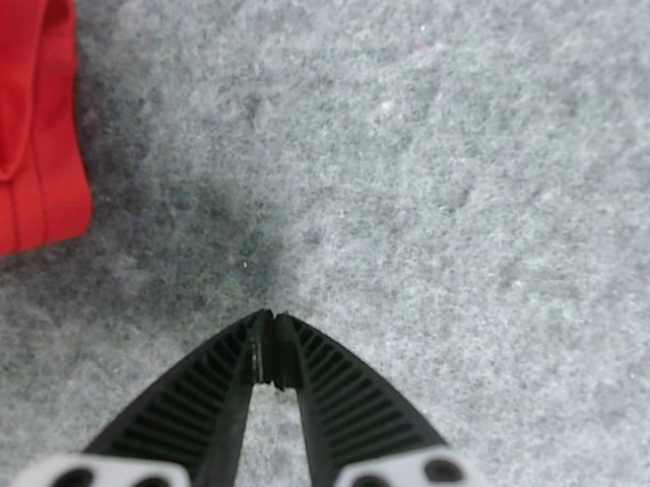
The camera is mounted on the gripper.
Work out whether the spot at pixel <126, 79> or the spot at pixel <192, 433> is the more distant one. spot at pixel <126, 79>
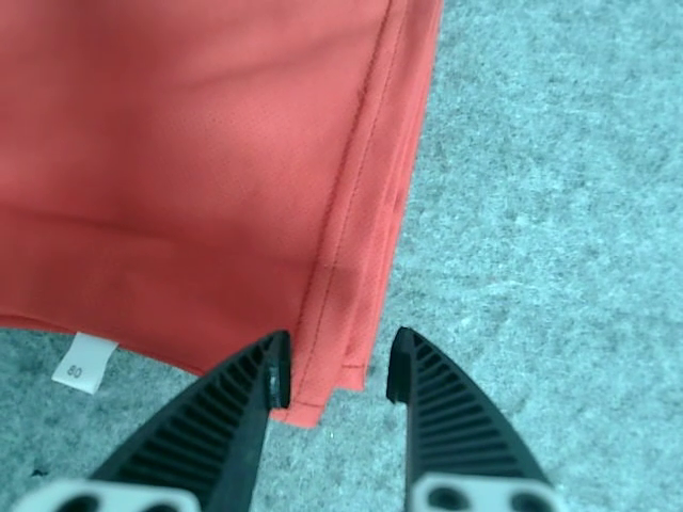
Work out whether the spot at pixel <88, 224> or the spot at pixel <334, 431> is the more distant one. spot at pixel <334, 431>
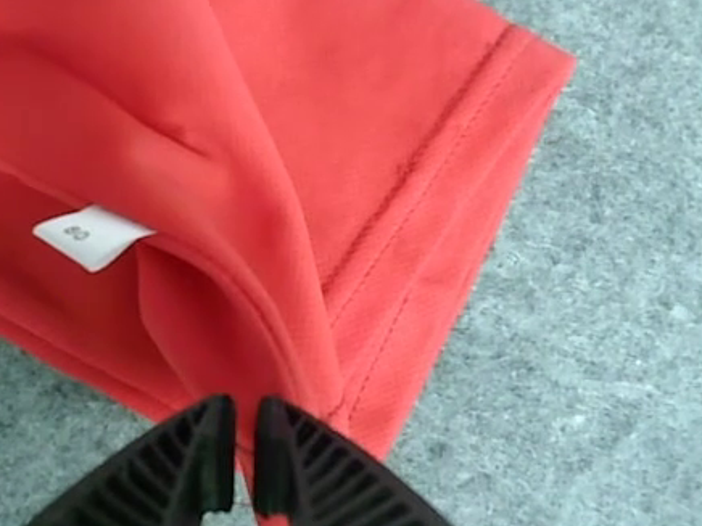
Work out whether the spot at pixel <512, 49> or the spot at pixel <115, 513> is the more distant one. spot at pixel <512, 49>
